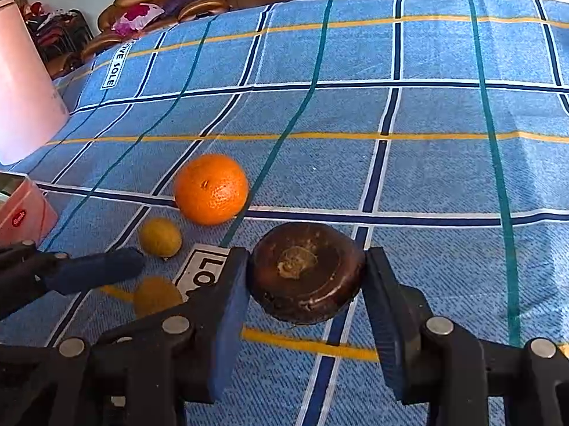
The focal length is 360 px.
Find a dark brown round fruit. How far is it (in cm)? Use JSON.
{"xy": [304, 274], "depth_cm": 10.4}
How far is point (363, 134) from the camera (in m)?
0.26
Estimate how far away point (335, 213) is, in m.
0.20
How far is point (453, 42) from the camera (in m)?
0.30
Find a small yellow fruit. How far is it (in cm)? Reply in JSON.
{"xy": [159, 235], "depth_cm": 19.1}
